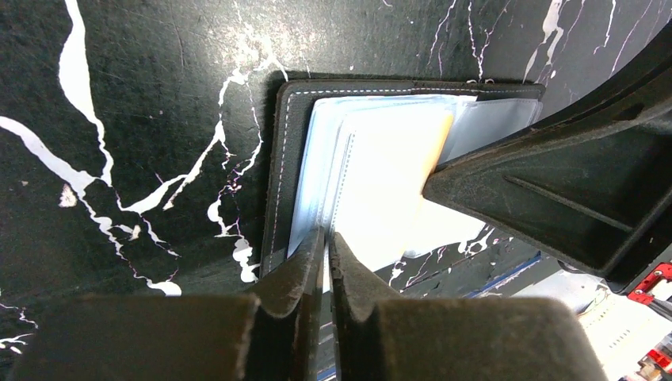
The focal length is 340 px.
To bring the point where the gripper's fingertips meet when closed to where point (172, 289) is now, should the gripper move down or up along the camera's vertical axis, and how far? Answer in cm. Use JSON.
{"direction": "down", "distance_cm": 2.1}

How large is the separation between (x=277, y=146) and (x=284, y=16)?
0.041 meters

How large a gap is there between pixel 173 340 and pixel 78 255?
0.107 m

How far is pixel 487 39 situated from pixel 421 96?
0.043 metres

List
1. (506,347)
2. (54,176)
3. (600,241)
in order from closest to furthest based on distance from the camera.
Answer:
(506,347) → (54,176) → (600,241)

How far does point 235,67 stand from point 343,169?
5.5 cm

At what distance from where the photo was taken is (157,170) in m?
0.109

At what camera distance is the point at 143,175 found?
10.8cm

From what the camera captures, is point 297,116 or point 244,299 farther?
point 297,116

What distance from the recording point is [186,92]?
0.329ft

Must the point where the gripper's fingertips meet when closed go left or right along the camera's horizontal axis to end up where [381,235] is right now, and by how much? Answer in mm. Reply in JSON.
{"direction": "right", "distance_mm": 28}

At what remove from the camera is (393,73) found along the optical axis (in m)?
0.134

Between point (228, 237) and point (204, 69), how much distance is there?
0.068m

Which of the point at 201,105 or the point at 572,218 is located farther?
the point at 572,218

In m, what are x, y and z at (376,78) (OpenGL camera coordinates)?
(0.018, 0.044, -0.132)

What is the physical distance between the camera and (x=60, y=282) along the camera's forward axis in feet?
0.375

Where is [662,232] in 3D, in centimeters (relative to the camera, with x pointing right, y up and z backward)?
(12.0, -1.4, -12.2)

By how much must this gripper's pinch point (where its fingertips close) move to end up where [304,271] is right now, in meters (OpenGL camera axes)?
(-0.005, -0.003, 0.055)

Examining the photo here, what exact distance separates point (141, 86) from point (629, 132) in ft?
0.544

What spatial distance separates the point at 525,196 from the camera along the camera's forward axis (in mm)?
150

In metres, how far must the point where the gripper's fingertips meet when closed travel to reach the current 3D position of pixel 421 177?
0.055

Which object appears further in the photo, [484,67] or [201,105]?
[484,67]

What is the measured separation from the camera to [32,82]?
0.082 metres

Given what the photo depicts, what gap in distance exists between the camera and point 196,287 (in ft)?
0.481

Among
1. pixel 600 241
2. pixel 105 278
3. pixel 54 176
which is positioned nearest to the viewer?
pixel 54 176

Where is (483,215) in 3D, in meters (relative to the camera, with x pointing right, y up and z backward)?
(0.071, -0.010, -0.159)

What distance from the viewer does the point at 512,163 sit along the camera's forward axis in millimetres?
145
